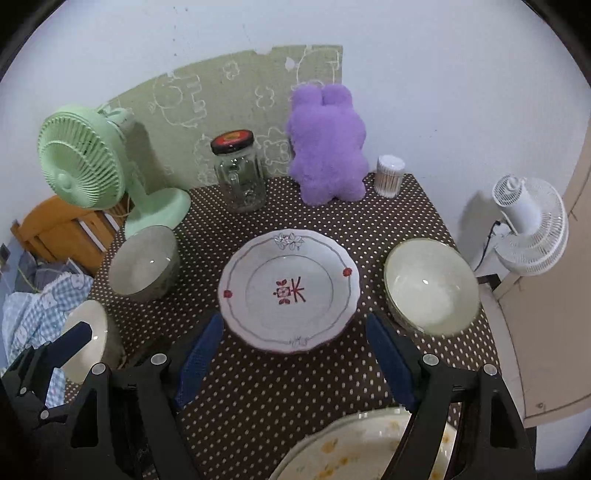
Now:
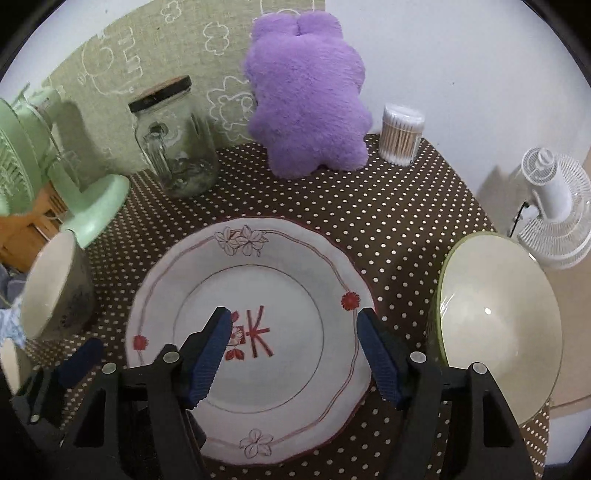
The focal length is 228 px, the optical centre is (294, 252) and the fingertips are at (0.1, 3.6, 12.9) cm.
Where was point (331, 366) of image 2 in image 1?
[337, 303]
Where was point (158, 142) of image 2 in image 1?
[234, 176]
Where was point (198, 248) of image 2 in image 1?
[263, 244]
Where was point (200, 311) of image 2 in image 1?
[263, 278]
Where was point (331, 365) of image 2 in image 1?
[337, 302]
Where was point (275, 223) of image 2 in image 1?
[308, 232]
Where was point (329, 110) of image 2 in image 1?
[341, 163]
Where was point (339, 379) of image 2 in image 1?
[341, 308]
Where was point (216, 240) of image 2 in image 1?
[274, 240]
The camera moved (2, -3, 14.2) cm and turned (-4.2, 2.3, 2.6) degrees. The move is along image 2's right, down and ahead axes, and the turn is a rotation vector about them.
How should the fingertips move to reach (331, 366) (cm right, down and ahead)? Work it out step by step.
In image 1: (337, 303)
Lens distortion: too large to triangulate
Depth ≈ 12.4 cm
Right of the camera ≈ 2.3 cm
Down from the camera ≈ 6.9 cm
Offset = (right, down, depth) − fingertips = (2.3, 6.9, 12.4) − (0.1, 3.6, 12.9) = (2.2, 3.3, -0.5) cm
Would the fingertips close on that exact spot? no
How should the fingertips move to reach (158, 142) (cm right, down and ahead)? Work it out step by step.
In image 1: (234, 176)
Lens distortion: too large to triangulate
Depth ≈ 16.9 cm
Right of the camera ≈ -12.9 cm
Down from the camera ≈ -10.4 cm
Offset = (right, down, depth) − fingertips = (-12.9, -10.4, 16.9) − (0.1, 3.6, 12.9) = (-13.0, -14.0, 4.0) cm
Would the fingertips close on that exact spot? no
